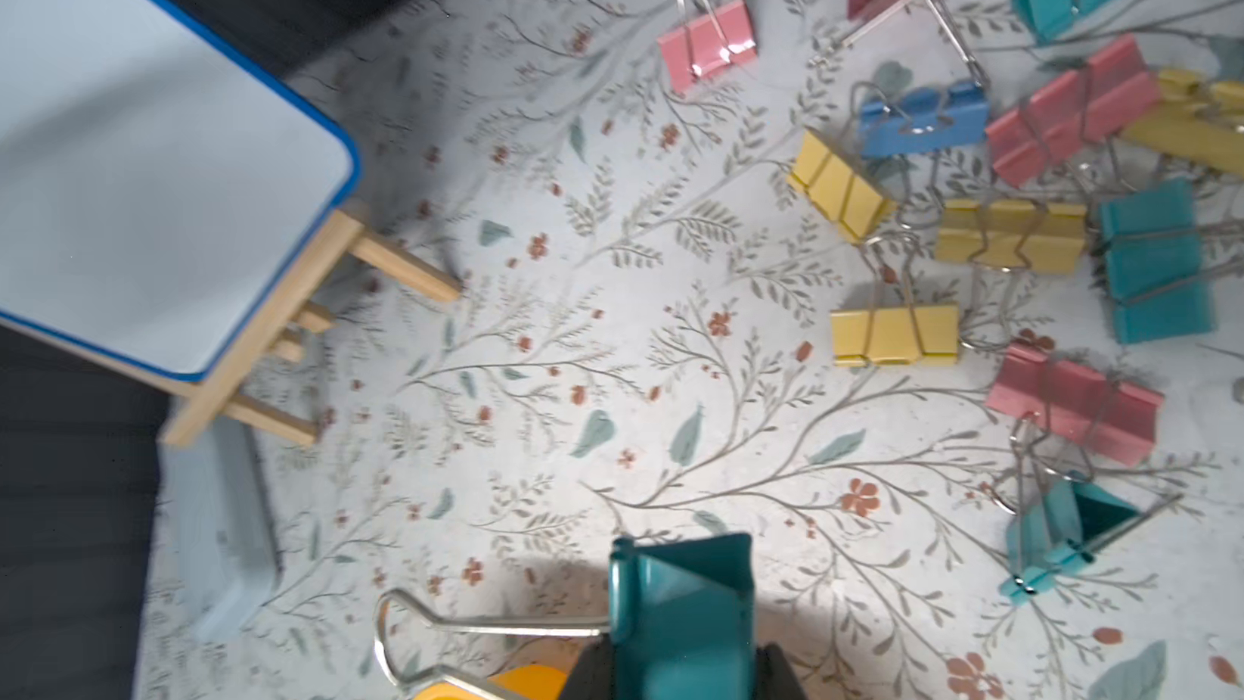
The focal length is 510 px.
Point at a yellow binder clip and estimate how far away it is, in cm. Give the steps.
Position in the image: (910, 334)
Endpoints: (892, 232), (896, 364)
Span in the image = √((896 - 892)² + (364 - 232)²) = 132 px
Actual span ≈ 6.0 cm
Depth = focal length × actual span / span in the image = 510 × 6.0 / 132 = 23.2 cm
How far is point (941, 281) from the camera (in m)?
0.228
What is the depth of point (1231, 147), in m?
0.181
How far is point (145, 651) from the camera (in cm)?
49.6
